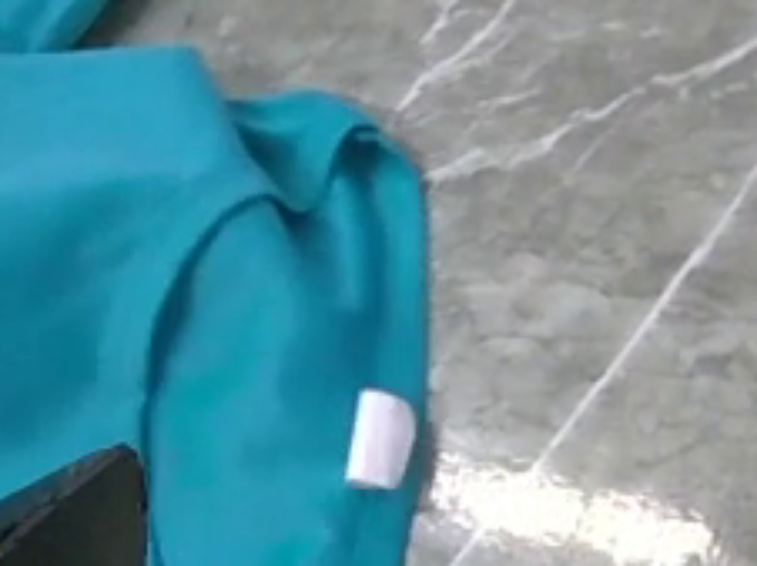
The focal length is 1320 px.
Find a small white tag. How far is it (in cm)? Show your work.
Pixel: (383, 437)
Opposite edges: (374, 485), (391, 393)
Size in pixels = √((391 - 374)² + (485 - 393)²) = 94 px
Real size ≈ 2.5 cm
Distance from the camera = focal length · real size / size in pixels = 1320 · 2.5 / 94 = 35.1 cm
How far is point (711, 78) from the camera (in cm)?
37.6
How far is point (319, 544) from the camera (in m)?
0.35
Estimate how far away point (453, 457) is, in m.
0.36
